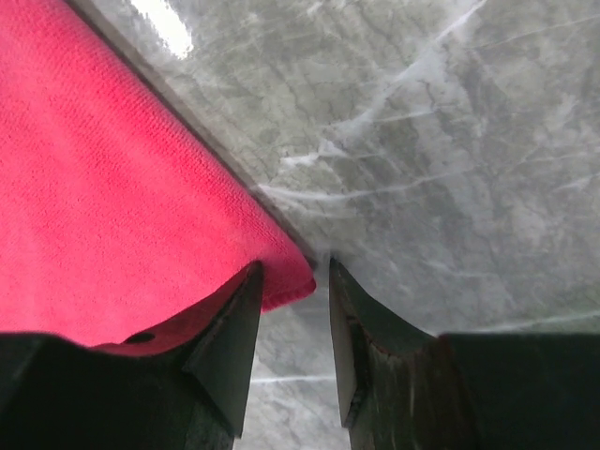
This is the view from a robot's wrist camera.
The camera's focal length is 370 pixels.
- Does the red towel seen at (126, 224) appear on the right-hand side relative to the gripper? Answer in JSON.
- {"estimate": false}
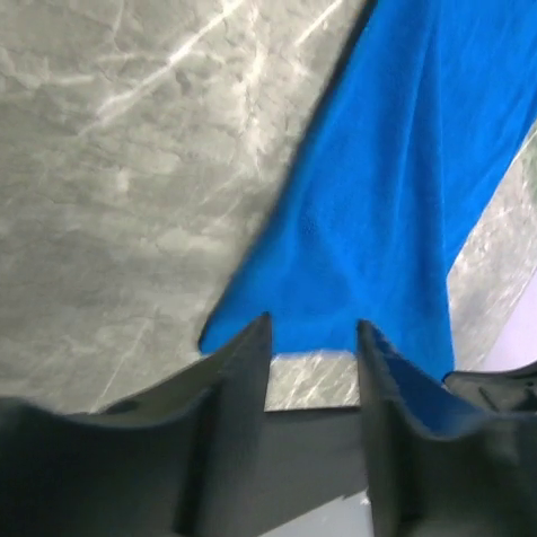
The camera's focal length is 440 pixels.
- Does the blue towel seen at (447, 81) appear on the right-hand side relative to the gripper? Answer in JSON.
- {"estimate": true}
